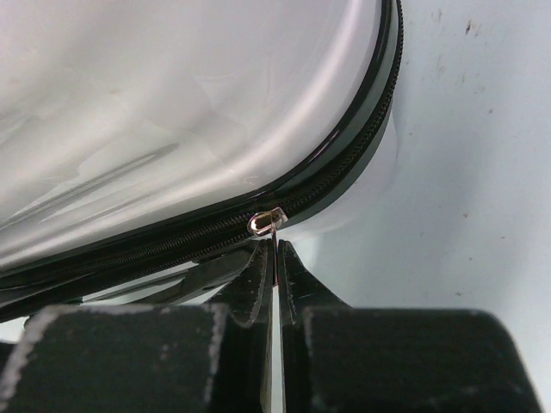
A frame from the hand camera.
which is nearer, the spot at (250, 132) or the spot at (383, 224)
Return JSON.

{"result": "spot at (250, 132)"}

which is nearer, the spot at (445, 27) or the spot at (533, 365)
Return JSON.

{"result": "spot at (533, 365)"}

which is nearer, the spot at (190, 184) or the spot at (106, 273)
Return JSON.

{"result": "spot at (190, 184)"}

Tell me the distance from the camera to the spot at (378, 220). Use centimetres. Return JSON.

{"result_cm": 24.0}

